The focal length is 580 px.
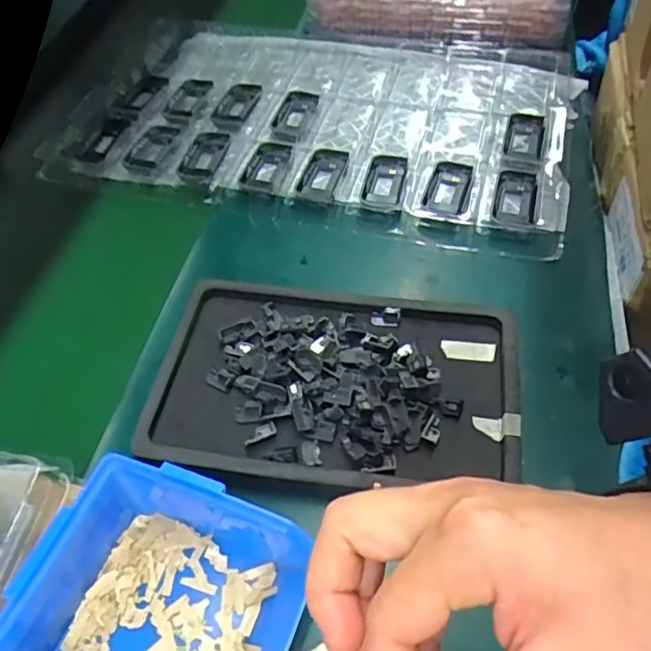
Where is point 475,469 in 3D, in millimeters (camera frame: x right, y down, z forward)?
(96, 92, 374)

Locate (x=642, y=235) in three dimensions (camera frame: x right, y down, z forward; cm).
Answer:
(23.4, -6.7, 43.1)

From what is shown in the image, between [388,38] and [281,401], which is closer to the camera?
[281,401]

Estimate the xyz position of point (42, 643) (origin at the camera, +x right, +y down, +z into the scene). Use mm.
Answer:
(-157, 177, 323)

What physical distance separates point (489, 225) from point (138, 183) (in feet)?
1.092

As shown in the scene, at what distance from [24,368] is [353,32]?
1.649 ft

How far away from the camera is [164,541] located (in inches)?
14.00

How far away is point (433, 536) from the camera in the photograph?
171 millimetres

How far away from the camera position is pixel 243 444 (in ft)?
1.260

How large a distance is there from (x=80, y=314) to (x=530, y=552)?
0.510m

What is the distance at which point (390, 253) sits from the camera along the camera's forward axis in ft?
1.672

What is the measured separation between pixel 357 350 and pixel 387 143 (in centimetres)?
25.9

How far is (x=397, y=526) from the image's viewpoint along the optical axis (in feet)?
0.614

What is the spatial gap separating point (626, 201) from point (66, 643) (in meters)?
0.500

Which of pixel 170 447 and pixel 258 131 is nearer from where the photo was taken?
pixel 170 447

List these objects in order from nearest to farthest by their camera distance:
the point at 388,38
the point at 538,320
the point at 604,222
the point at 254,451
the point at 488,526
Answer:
the point at 488,526, the point at 254,451, the point at 538,320, the point at 604,222, the point at 388,38

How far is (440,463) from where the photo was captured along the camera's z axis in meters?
0.376

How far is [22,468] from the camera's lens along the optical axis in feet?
1.082

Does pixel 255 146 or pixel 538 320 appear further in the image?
pixel 255 146

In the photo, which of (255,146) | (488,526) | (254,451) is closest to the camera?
(488,526)

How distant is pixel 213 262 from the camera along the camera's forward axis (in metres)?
0.501

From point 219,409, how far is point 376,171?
282 millimetres

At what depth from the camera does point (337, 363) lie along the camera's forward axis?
0.403 metres
